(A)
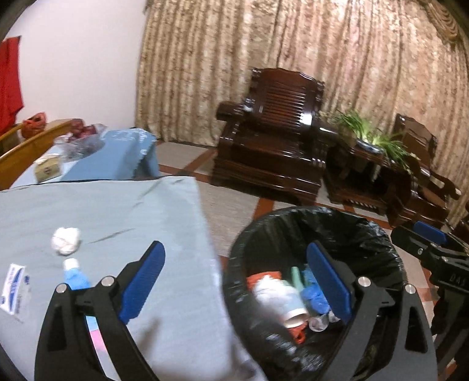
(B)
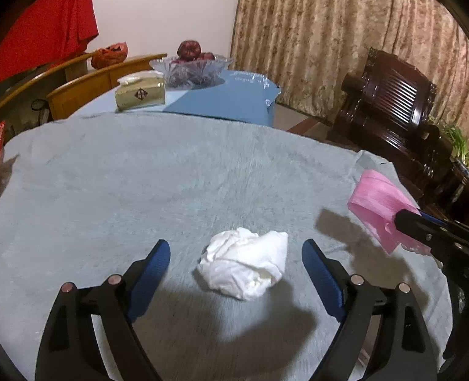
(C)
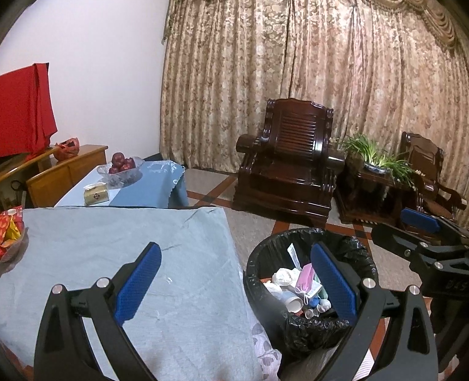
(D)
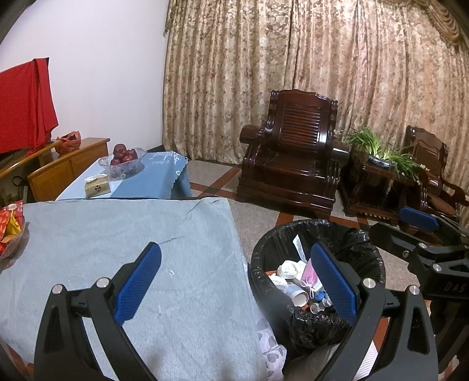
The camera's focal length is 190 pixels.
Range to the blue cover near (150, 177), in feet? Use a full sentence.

Along the camera's viewing axis, the blue cover near (150, 177) is 2.7 feet out.

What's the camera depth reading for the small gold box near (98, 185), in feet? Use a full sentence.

The small gold box near (98, 185) appears at a camera distance of 2.0 feet.

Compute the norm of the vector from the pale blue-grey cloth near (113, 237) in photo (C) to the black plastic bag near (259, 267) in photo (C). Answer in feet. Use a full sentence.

The distance of the pale blue-grey cloth near (113, 237) in photo (C) from the black plastic bag near (259, 267) in photo (C) is about 1.4 feet.

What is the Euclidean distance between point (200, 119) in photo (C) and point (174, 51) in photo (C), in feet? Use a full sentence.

distance from point (200, 119) in photo (C) to point (174, 51) in photo (C) is roughly 3.8 feet

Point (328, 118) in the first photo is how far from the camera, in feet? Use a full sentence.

The distance from the camera to point (328, 118) in the first photo is 5.2 feet.

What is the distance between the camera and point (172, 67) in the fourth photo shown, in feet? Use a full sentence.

The distance from the camera to point (172, 67) in the fourth photo shown is 6.9 feet.

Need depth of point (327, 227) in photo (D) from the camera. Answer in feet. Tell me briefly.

Point (327, 227) in photo (D) sits 1.6 feet from the camera.

